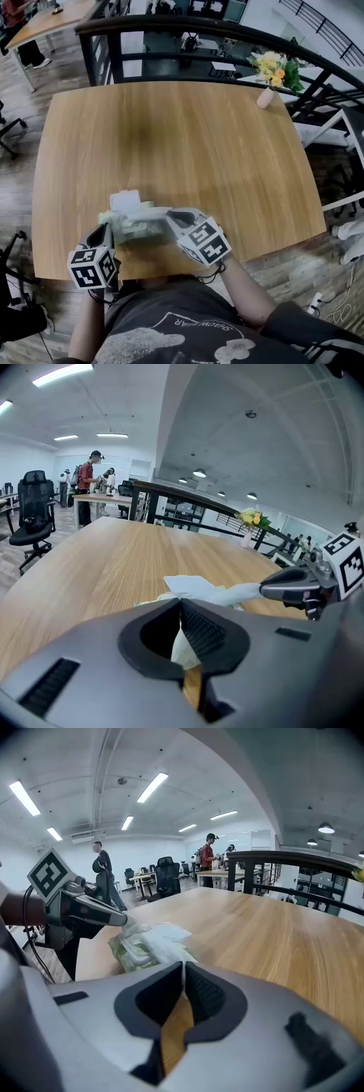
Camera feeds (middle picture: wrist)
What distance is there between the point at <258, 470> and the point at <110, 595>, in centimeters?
about 540.2 cm

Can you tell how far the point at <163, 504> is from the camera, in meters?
about 6.392 m

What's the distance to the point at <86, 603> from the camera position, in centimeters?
about 13.8 cm

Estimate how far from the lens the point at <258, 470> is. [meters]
about 3.257 m

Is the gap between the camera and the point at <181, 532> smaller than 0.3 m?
no

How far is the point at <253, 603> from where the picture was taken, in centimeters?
about 25.2 cm

